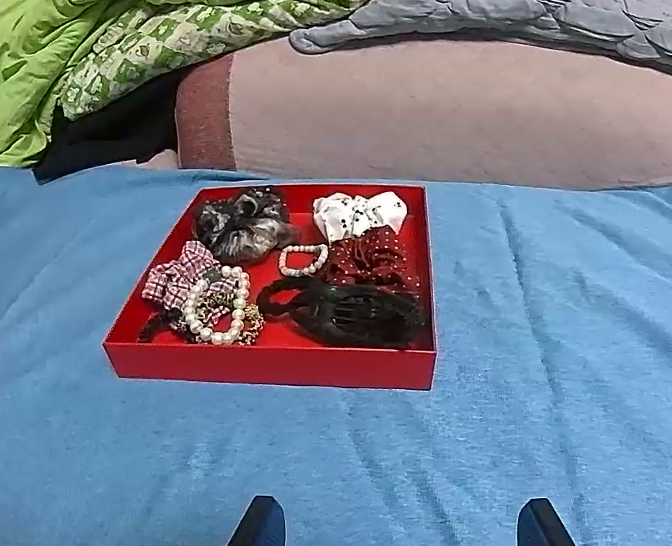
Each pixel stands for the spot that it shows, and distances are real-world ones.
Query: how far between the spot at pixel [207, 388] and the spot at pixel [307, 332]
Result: 0.087 metres
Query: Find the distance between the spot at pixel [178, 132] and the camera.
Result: 0.676 metres
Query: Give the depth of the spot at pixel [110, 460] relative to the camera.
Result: 0.282 metres
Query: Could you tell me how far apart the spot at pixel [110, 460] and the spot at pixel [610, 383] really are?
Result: 0.353 metres
